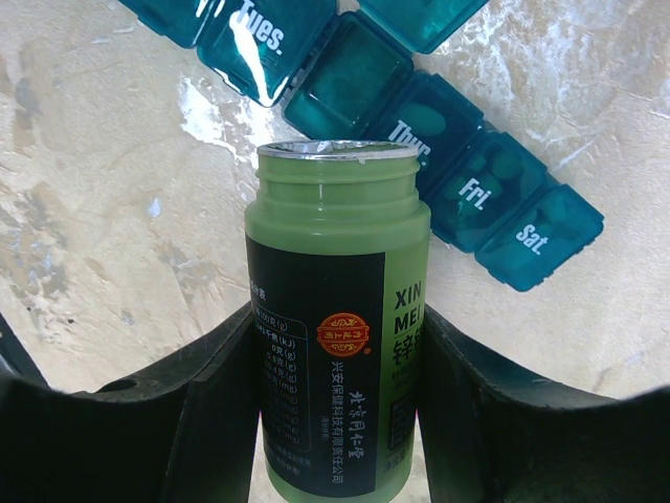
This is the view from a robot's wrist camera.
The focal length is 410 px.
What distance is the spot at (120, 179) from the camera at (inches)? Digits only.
6.8
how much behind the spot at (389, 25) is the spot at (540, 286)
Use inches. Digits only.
2.7
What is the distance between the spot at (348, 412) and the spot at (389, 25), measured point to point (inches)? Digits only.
4.2
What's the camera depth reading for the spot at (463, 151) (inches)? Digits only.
5.2
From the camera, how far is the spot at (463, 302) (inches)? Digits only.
7.5
